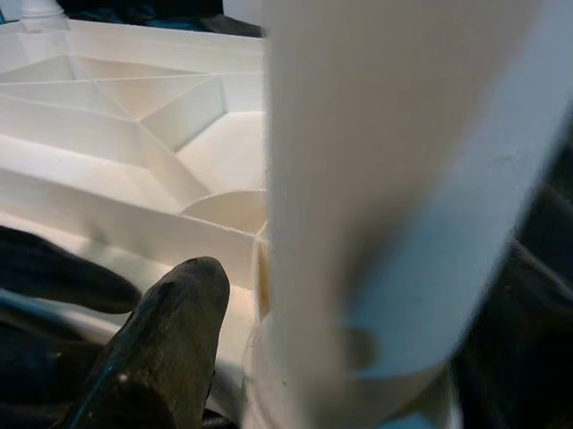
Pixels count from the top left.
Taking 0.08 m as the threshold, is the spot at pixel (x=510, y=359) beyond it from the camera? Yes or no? no
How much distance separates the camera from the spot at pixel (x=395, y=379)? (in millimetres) 67 mm
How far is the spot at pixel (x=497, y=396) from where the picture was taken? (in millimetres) 63 mm
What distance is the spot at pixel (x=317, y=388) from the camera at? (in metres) 0.072 m
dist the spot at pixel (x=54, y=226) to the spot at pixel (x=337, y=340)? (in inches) 6.6 in
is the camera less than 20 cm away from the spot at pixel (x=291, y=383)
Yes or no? yes
